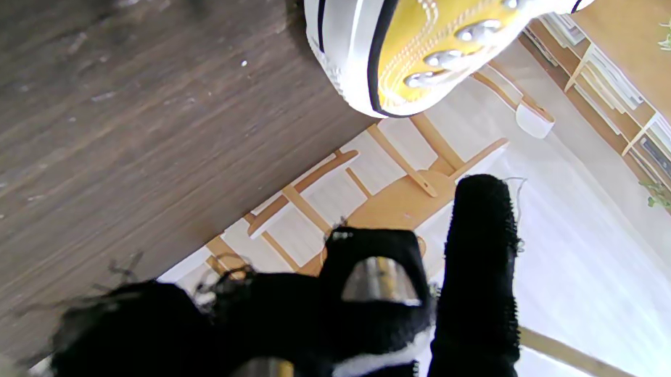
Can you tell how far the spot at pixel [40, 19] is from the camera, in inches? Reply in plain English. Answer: Seen from the camera, the spot at pixel [40, 19] lies at a depth of 3.0 in.
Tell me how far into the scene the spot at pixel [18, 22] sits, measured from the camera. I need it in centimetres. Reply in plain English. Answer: Seen from the camera, the spot at pixel [18, 22] lies at a depth of 7.3 cm.
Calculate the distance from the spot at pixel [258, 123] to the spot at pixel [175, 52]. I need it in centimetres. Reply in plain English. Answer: Between the spot at pixel [258, 123] and the spot at pixel [175, 52], the distance is 9.9 cm.
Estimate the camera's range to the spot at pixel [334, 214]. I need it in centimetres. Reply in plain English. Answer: The distance from the camera to the spot at pixel [334, 214] is 40.6 cm.
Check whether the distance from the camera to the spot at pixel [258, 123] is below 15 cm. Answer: no
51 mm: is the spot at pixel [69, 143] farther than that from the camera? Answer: yes
